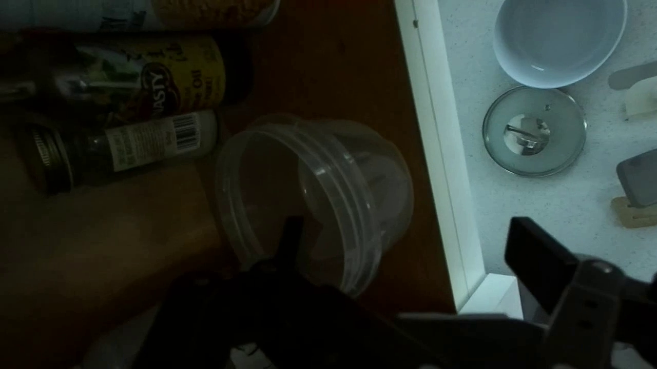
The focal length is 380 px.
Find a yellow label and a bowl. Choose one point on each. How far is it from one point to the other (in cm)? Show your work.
Yellow label: pixel (154, 77), depth ≈ 23.7 cm
Bowl: pixel (557, 35), depth ≈ 60.5 cm
Offset across the image ≈ 50.6 cm
Depth offset = 60.5 - 23.7 = 36.8 cm
Total distance = √(offset across the image² + depth offset²) = √(50.6² + 36.8²) = 62.6 cm
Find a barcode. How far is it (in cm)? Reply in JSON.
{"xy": [186, 126], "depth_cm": 32.2}
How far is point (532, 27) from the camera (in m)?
0.62
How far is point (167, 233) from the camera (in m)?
0.39
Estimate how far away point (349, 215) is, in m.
0.18
